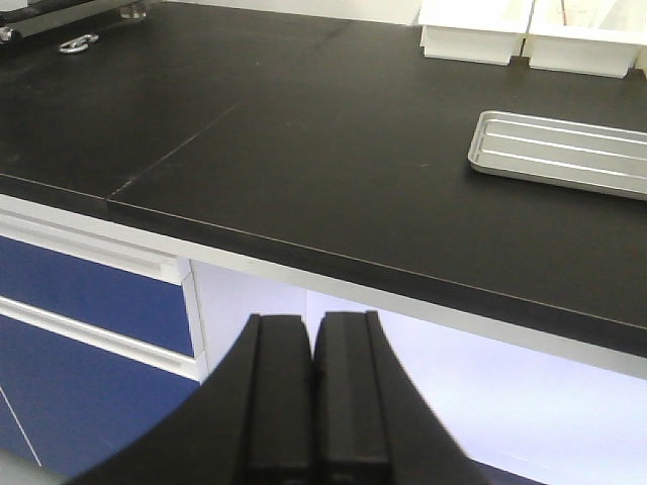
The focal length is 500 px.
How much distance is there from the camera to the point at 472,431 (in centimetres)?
110.1

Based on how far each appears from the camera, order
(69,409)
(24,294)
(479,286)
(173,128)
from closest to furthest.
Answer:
(479,286)
(173,128)
(24,294)
(69,409)

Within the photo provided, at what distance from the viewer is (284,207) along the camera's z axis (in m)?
0.424

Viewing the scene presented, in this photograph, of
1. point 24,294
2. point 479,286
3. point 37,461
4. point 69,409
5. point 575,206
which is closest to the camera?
point 479,286

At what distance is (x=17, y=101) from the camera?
2.023ft

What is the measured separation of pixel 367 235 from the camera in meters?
0.392

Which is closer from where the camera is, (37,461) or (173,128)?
(173,128)

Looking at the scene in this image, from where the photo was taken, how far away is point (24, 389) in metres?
0.762

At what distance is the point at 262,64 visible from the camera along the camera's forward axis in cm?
75.0

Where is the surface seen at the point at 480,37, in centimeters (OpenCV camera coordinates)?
(24.3, -27.2, 73.8)

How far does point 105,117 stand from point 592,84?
637mm

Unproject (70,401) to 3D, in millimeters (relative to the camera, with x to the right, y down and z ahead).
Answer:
(-359, 262, 729)

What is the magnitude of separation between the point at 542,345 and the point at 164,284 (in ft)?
1.150

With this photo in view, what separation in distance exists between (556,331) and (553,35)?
0.519 m

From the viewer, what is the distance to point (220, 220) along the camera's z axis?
408 mm

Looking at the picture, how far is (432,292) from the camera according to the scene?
0.358m

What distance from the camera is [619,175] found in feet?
1.553

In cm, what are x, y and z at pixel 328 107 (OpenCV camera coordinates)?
(1.5, -14.1, 61.1)

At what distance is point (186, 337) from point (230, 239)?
0.640 ft

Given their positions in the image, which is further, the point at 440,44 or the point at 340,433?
the point at 440,44

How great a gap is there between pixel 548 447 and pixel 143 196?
3.281 feet

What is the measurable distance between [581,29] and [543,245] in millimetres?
453

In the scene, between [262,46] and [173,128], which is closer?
[173,128]
